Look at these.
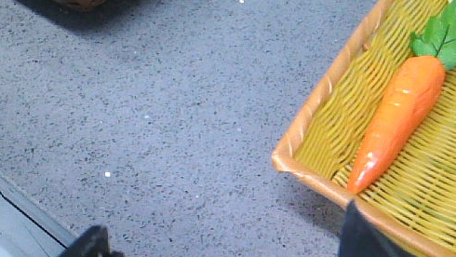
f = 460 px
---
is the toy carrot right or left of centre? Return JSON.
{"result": "right"}

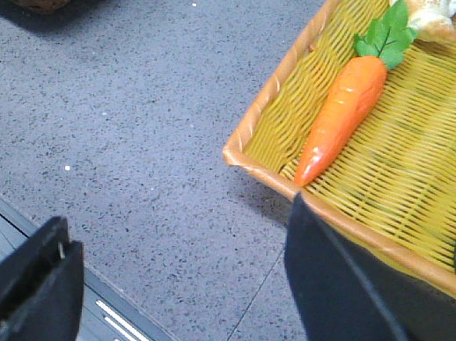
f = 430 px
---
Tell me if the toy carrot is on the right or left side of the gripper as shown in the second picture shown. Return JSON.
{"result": "right"}

